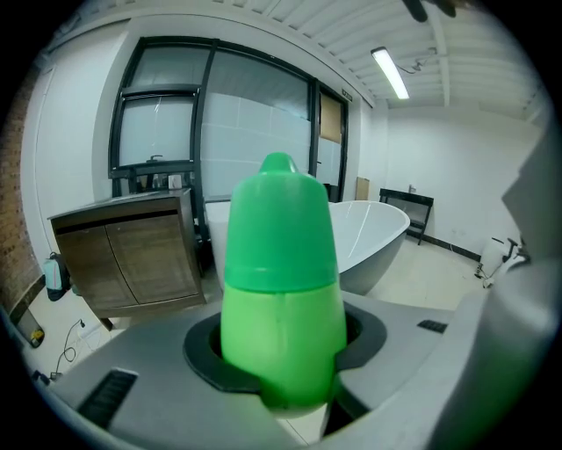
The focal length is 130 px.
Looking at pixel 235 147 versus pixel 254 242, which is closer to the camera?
pixel 254 242

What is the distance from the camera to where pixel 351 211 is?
3.827 ft

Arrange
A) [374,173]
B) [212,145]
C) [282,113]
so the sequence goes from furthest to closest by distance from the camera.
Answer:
1. [374,173]
2. [282,113]
3. [212,145]

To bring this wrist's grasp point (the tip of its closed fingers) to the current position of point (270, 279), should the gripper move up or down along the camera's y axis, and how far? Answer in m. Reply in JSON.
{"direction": "up", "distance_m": 0.029}

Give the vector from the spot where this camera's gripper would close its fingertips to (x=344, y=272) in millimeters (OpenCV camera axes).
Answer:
(199, 111, 291)

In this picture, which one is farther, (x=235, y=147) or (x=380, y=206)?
(x=235, y=147)

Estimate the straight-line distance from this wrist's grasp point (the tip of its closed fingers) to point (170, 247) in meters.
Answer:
0.609

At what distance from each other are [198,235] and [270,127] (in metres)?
1.587

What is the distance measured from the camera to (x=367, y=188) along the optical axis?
8.154 feet

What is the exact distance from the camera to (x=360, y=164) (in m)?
2.166

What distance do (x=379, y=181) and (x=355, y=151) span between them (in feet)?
2.855

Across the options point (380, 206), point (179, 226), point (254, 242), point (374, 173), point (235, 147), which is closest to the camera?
point (254, 242)

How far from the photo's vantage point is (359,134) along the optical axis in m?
1.987

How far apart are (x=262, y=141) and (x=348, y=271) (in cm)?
162.7

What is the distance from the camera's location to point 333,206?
115.7cm

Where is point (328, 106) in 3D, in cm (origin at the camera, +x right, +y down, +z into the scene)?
(82.5, -204.4, 182.8)

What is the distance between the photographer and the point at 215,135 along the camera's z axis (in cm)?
117.3

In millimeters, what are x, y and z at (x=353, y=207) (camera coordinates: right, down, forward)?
(682, -141, 1176)

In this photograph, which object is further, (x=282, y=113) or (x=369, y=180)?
(x=369, y=180)

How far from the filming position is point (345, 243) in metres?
1.108

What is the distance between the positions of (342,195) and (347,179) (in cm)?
33.0

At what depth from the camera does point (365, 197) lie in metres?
2.537

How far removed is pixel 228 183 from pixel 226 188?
0.207 feet

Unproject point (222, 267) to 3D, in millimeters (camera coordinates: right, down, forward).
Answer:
(-396, 301, 819)

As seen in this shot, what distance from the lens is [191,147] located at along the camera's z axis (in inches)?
41.35

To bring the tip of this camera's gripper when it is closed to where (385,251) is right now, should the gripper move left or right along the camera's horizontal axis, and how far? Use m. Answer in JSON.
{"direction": "right", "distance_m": 0.515}

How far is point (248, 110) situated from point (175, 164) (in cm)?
101.9
